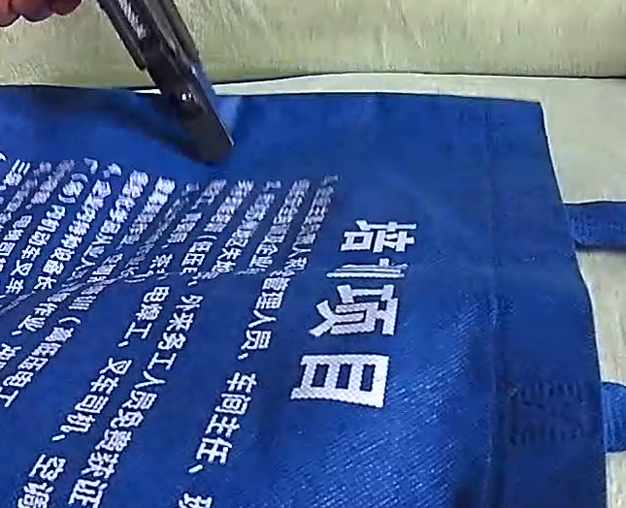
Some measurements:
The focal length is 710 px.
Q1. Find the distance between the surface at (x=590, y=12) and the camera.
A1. 516 mm.

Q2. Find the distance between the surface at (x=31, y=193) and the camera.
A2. 305 mm.

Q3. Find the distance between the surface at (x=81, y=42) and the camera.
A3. 656 mm.

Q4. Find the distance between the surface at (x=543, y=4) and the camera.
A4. 523 mm.

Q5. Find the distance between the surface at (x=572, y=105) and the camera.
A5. 485 mm.

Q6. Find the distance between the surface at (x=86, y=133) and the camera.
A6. 339 mm.

